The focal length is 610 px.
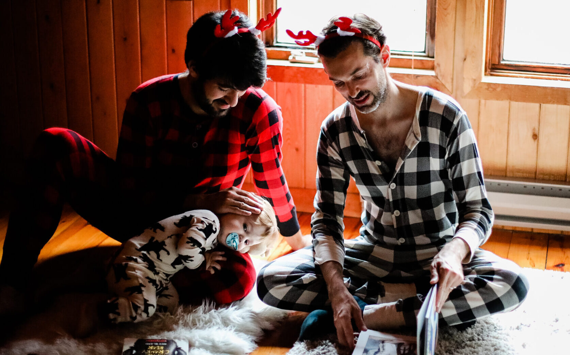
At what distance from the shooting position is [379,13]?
2.70 m

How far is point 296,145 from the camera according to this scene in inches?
113

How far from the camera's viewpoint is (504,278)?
1721 mm

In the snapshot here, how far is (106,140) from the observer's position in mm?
3094

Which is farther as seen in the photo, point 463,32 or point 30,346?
point 463,32

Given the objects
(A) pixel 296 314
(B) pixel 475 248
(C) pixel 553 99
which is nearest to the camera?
(B) pixel 475 248

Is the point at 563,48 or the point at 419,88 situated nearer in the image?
the point at 419,88

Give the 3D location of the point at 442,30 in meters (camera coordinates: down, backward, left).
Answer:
(-0.60, -2.52, -0.65)

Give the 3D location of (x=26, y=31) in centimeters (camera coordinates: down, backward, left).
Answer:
(-72, -301, 127)

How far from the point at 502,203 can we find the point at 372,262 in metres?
0.93

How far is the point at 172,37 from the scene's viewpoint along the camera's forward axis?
2.85m

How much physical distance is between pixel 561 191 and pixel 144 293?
68.9 inches

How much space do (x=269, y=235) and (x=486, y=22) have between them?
130 cm

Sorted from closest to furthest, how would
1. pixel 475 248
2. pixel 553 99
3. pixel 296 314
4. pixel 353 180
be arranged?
pixel 475 248
pixel 296 314
pixel 553 99
pixel 353 180

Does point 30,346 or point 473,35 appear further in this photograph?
point 473,35

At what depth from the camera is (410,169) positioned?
5.97 feet

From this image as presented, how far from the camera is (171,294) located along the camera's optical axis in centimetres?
202

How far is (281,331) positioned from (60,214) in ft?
2.79

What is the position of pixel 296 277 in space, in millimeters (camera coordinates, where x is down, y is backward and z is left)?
(311, -1912, -36)

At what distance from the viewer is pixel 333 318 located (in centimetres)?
178

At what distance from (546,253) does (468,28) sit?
959 millimetres

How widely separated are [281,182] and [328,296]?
1.79ft

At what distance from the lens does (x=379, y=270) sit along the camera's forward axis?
6.33ft
